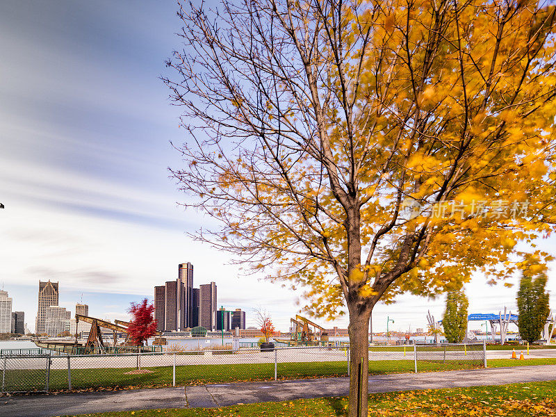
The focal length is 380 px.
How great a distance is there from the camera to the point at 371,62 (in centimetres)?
685

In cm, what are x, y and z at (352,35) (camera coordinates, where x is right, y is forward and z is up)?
(135, 689, 314)

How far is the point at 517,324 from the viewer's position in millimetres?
37438

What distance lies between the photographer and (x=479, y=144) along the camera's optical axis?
5.53m

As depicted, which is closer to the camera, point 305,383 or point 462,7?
point 462,7

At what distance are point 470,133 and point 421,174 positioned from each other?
143 cm

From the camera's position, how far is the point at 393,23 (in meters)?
5.58

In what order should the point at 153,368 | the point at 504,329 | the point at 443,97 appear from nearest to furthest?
1. the point at 443,97
2. the point at 153,368
3. the point at 504,329

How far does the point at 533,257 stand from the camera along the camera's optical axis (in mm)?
6539

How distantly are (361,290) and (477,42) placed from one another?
4302 millimetres

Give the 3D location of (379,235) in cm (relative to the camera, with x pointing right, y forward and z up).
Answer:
(188, 702, -51)

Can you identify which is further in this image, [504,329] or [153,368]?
[504,329]

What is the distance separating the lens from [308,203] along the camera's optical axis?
776 cm

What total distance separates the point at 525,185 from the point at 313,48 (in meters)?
4.52

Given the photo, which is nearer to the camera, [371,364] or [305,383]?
[305,383]

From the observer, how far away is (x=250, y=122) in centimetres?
671

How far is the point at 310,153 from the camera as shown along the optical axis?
7191 mm

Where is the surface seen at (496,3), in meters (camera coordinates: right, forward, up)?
(3.08, 5.36, 2.88)

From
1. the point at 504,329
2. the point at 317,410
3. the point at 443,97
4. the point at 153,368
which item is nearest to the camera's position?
the point at 443,97

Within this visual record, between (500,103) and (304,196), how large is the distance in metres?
3.86

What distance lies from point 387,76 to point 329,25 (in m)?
1.38

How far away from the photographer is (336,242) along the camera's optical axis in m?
9.00

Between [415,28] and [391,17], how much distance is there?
0.94 meters
